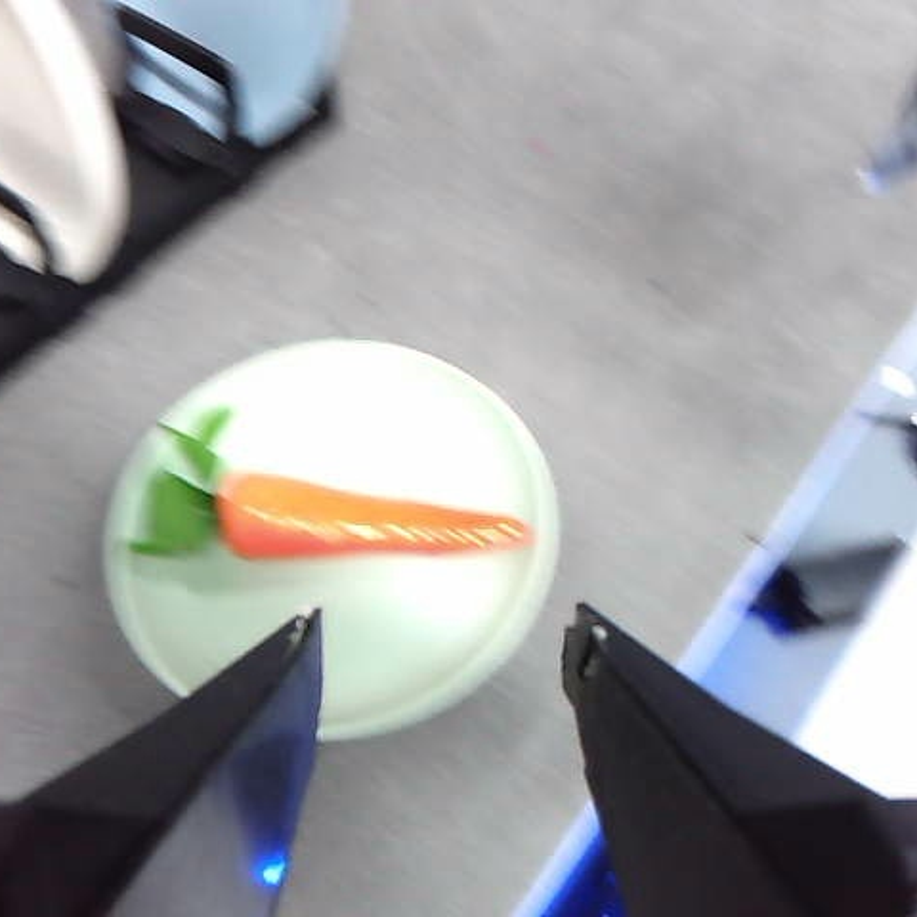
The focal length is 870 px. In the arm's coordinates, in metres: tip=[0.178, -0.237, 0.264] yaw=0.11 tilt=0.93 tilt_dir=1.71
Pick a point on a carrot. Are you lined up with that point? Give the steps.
Carrot: at (272, 516)
Spot straight below the gripper: (472, 874)
Offset right in the picture ≈ -0.090 m
Offset up in the picture ≈ 0.146 m
Picture right, in the arm's axes = (cos(yaw), sin(yaw)) = (cos(0.11), sin(0.11)) = (0.994, 0.110)
Picture up, in the arm's axes = (-sin(yaw), cos(yaw)) = (-0.110, 0.994)
Move = offset right × picture right + offset up × picture up = -0.090 × (0.994, 0.110) + 0.146 × (-0.110, 0.994) = (-0.106, 0.135) m
Target = tip + move = (0.178, -0.237) + (-0.106, 0.135) = (0.072, -0.102) m
Distance to move = √((-0.106)² + 0.135²) = 0.172 m
Lined up (within 0.02 m)? 0.172 ≥ 0.02, so no
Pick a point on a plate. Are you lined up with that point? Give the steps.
Plate: at (352, 415)
Spot straight below the gripper: (472, 874)
Offset right in the picture ≈ -0.059 m
Offset up in the picture ≈ 0.216 m
Picture right, in the arm's axes = (cos(yaw), sin(yaw)) = (cos(0.11), sin(0.11)) = (0.994, 0.110)
Picture up, in the arm's axes = (-sin(yaw), cos(yaw)) = (-0.110, 0.994)
Move = offset right × picture right + offset up × picture up = -0.059 × (0.994, 0.110) + 0.216 × (-0.110, 0.994) = (-0.082, 0.208) m
Target = tip + move = (0.178, -0.237) + (-0.082, 0.208) = (0.096, -0.029) m
Distance to move = √((-0.082)² + 0.208²) = 0.224 m
Lined up (within 0.02 m)? 0.224 ≥ 0.02, so no
